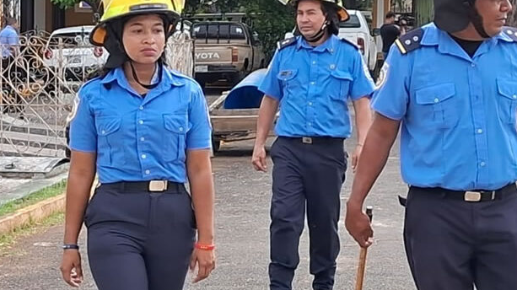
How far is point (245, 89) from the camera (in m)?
9.258
